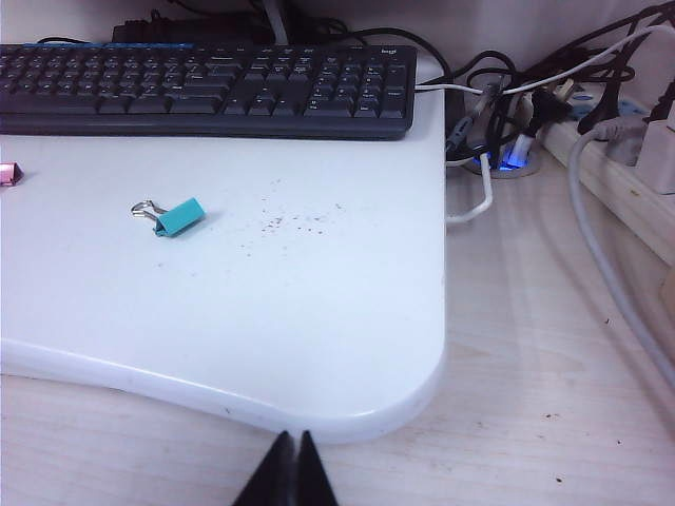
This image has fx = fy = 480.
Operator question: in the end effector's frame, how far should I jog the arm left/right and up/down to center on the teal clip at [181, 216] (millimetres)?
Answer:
left by 87, down by 44
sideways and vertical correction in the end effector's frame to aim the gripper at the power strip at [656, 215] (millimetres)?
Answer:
right by 222, down by 72
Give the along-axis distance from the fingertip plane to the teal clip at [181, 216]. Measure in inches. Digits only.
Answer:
7.1
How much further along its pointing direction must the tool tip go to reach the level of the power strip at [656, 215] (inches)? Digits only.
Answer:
9.5
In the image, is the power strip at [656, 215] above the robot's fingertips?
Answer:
yes
